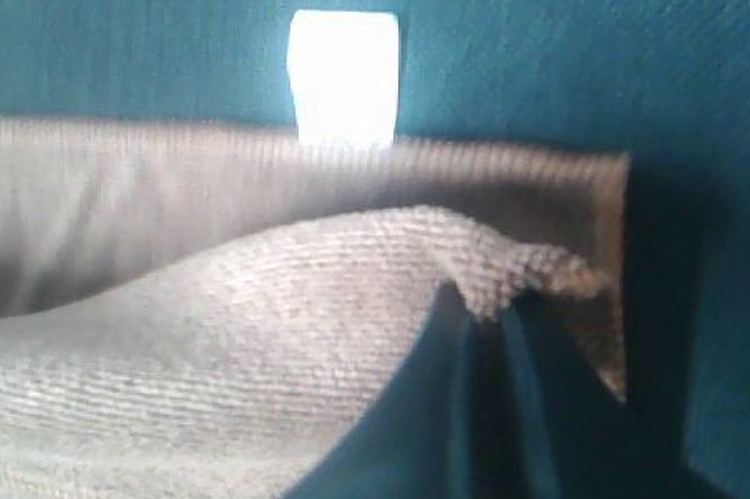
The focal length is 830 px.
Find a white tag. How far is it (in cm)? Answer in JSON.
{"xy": [340, 50], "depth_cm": 16.9}
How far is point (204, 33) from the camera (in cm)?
18.4
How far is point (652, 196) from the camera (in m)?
0.145
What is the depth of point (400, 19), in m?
0.163
